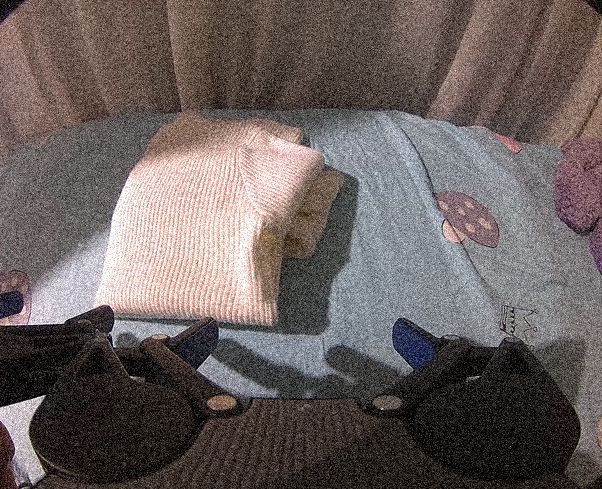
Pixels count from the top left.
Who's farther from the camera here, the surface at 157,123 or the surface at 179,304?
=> The surface at 157,123.
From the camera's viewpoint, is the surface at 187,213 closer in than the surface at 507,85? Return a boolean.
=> True
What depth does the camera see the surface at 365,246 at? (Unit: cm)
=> 26.8 centimeters.
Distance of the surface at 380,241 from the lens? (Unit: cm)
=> 27.2 centimeters.
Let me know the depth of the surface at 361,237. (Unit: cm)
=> 27.3 centimeters.
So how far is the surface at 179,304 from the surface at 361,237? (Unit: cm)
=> 17.8 centimeters.
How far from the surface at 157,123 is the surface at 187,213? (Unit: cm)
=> 29.2 centimeters.
